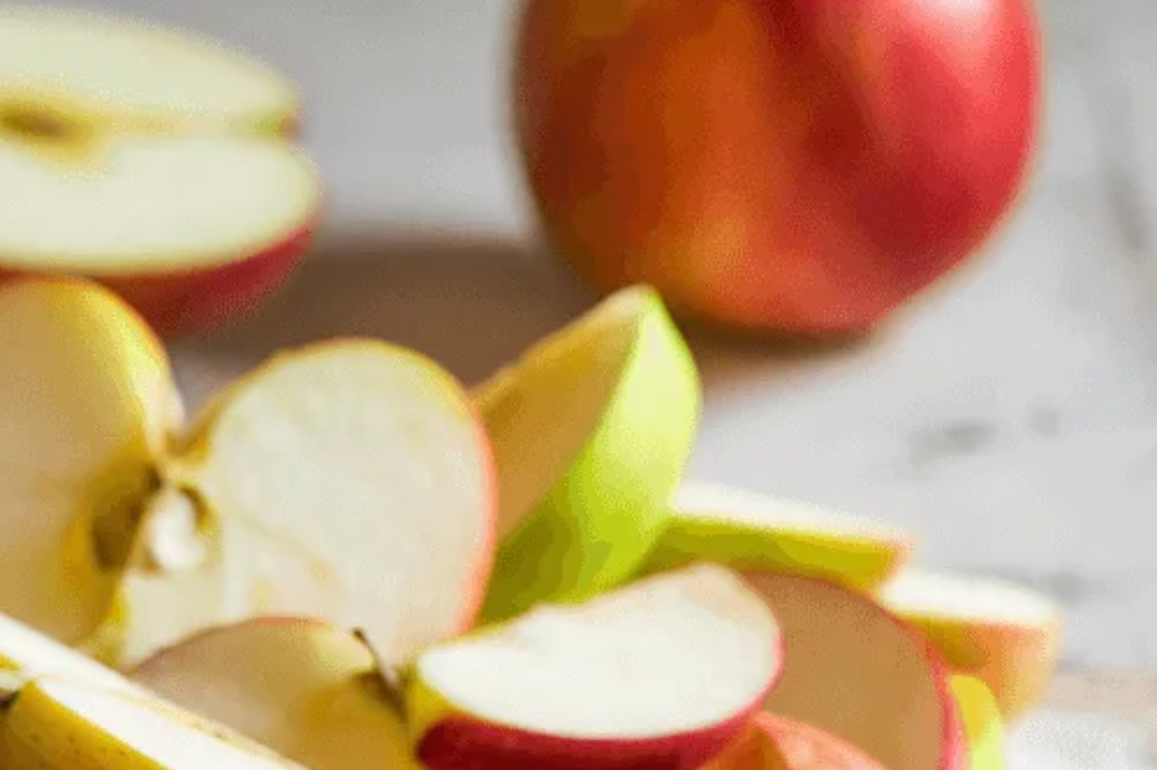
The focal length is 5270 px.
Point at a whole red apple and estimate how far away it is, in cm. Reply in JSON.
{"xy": [776, 77], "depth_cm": 76.3}
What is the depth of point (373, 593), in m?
0.56
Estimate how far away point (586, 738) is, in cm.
51.8
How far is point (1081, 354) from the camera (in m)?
0.81
